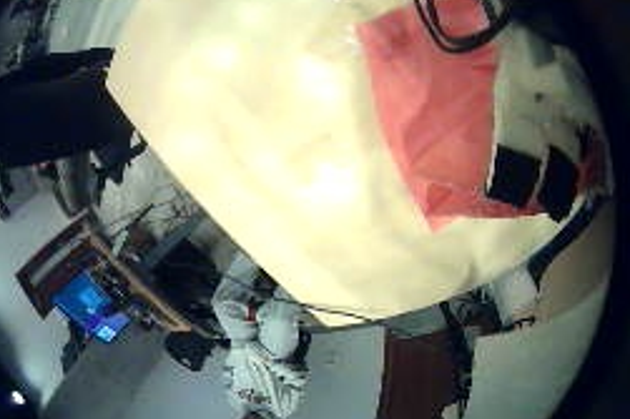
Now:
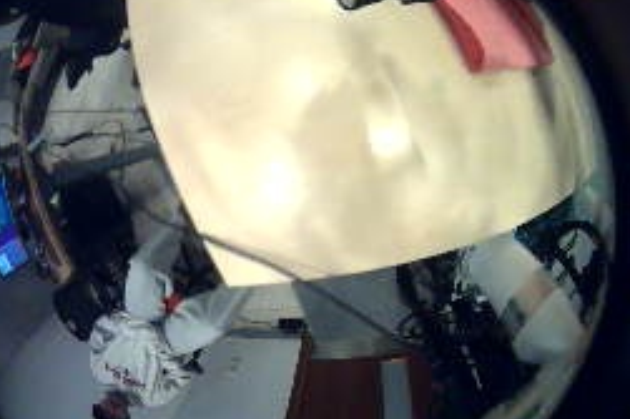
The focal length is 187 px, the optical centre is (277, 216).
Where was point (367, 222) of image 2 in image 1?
[408, 292]
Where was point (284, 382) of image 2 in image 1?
[377, 364]
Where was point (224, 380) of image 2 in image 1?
[326, 372]
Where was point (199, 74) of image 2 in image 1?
[281, 235]
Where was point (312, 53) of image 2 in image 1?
[358, 221]
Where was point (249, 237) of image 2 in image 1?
[339, 305]
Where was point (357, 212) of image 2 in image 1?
[401, 289]
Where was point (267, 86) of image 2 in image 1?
[332, 242]
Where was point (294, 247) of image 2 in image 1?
[367, 307]
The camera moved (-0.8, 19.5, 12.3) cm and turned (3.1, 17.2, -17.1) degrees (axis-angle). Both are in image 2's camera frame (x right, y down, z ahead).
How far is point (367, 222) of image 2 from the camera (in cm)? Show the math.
Same point in image 1: (408, 292)
Lens distortion: too large to triangulate
Depth by eye: about 19.5 cm
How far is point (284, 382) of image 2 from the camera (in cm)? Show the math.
Same point in image 1: (377, 364)
Lens distortion: too large to triangulate
Depth by eye: about 107.4 cm
